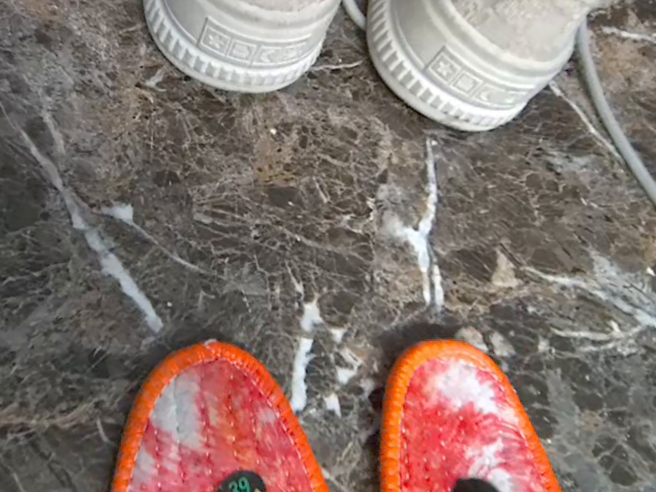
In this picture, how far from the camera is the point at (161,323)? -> 20.6 cm
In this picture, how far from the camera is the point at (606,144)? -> 32.4 cm
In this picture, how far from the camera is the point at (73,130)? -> 20.9 cm
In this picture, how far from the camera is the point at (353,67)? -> 27.3 cm
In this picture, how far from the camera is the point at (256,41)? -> 21.0 cm
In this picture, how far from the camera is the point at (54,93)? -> 20.9 cm
